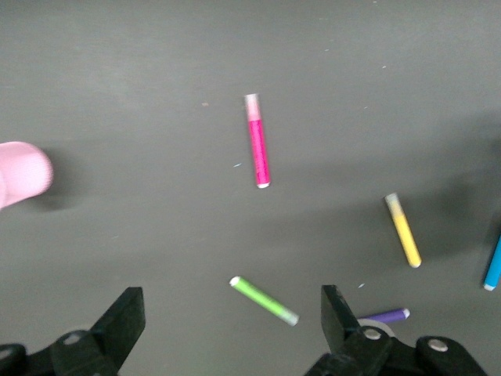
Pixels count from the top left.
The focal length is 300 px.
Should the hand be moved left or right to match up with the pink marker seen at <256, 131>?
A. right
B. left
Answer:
A
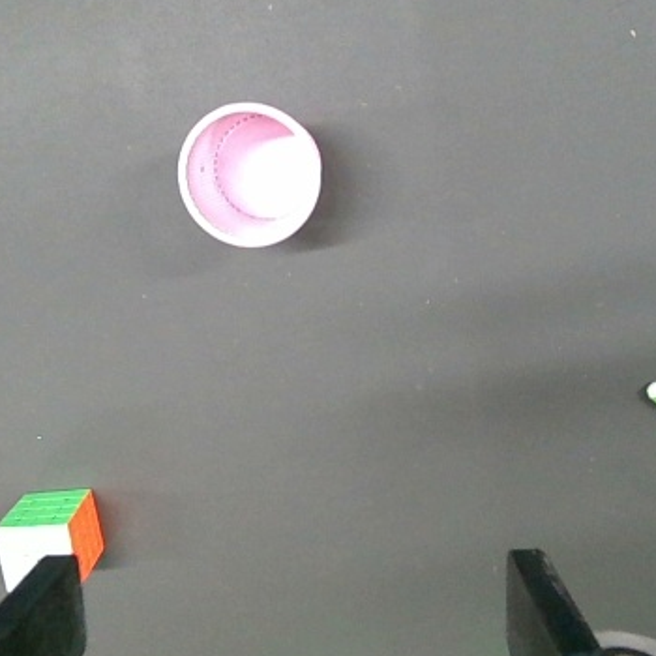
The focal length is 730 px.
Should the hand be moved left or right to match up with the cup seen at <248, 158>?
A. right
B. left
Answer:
B
